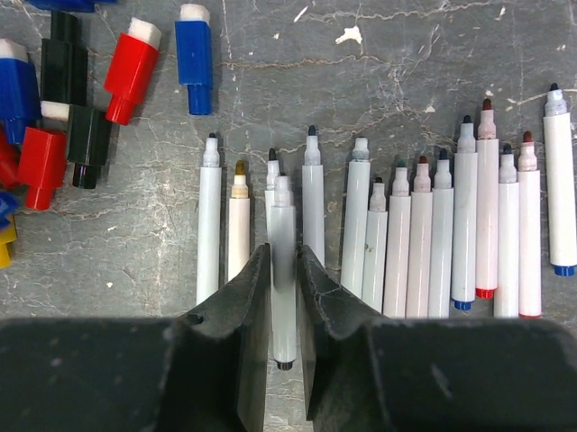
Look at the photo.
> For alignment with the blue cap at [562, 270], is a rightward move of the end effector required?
Yes.
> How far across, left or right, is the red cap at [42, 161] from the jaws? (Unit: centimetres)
9.8 cm left.
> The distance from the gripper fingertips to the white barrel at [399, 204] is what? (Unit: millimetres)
54 mm.
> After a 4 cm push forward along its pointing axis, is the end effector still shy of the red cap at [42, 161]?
No.
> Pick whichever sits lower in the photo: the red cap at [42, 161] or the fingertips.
The fingertips.
